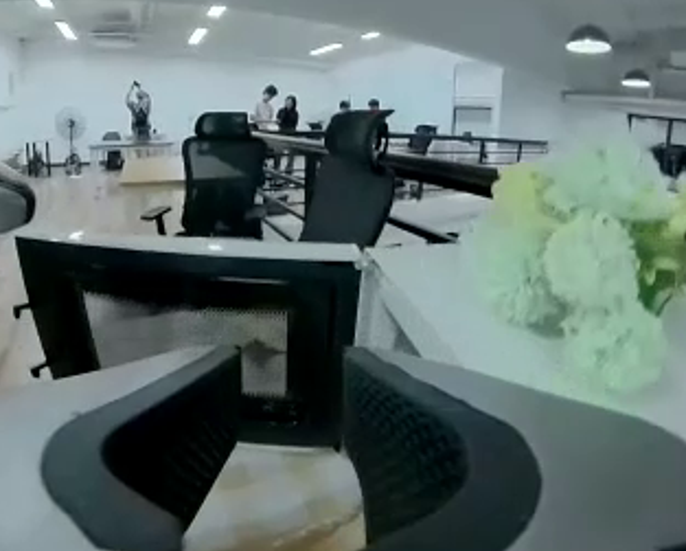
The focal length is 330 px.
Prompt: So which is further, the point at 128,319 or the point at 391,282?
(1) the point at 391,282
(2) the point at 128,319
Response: 2

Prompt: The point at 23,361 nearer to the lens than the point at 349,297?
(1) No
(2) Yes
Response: 1

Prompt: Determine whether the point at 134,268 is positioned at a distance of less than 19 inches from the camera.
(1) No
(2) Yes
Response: 2

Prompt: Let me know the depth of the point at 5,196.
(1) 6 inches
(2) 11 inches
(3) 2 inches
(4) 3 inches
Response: 1

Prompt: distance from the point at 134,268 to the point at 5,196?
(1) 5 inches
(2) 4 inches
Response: 1

